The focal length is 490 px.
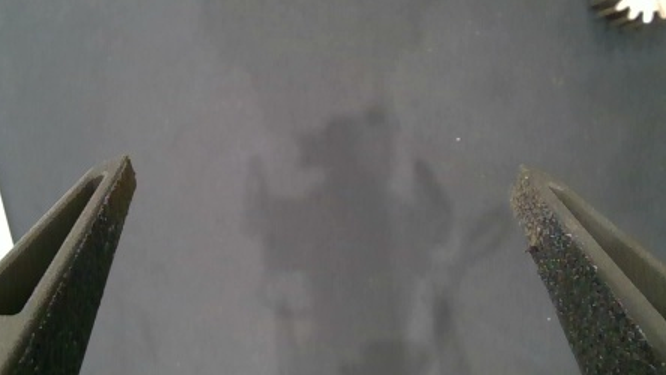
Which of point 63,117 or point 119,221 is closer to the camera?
point 119,221

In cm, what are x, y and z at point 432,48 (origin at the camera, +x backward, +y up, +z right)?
(-31.0, 8.6, 6.1)

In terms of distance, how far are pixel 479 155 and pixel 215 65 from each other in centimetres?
18.0

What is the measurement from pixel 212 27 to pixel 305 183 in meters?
0.119

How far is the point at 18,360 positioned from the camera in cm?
6.5

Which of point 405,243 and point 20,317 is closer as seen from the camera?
point 20,317

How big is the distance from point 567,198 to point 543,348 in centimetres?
26.1

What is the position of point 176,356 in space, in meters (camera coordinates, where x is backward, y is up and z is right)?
(-0.349, -0.125, -0.116)

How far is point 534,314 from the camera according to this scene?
1.098 ft

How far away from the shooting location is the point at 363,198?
326 millimetres

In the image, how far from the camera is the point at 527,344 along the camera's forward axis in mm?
338

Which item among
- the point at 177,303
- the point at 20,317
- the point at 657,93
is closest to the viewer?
the point at 20,317

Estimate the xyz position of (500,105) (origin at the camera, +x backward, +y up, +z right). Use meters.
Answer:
(-0.314, 0.051, 0.103)

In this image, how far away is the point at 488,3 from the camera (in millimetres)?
305

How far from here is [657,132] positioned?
0.314 meters

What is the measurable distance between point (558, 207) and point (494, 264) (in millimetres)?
232

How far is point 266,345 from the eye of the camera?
13.59 inches

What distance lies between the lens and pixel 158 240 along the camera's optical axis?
1.099 feet

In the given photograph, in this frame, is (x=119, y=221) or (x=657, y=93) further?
(x=657, y=93)

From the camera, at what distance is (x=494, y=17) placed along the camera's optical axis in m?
0.306

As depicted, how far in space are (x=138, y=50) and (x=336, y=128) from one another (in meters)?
0.142

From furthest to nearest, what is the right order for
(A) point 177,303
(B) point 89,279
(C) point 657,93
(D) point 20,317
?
(A) point 177,303
(C) point 657,93
(B) point 89,279
(D) point 20,317

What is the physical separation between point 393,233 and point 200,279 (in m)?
0.139
